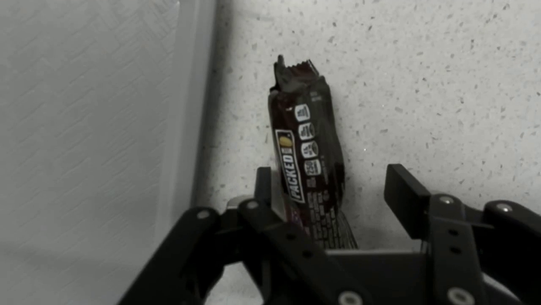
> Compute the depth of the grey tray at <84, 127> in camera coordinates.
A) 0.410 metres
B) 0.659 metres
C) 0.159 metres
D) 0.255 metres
C
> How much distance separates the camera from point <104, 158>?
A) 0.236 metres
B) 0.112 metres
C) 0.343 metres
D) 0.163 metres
D
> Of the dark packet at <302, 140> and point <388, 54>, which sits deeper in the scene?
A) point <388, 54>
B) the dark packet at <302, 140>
A
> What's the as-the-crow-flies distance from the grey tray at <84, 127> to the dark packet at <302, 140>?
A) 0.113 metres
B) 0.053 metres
A
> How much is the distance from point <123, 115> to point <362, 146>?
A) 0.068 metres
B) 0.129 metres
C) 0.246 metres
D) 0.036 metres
B
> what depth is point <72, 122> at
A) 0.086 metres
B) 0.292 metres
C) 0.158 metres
C
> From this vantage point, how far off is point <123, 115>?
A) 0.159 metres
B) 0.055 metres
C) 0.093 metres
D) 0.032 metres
A
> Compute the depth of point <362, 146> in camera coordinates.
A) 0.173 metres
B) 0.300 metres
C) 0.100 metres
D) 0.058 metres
A
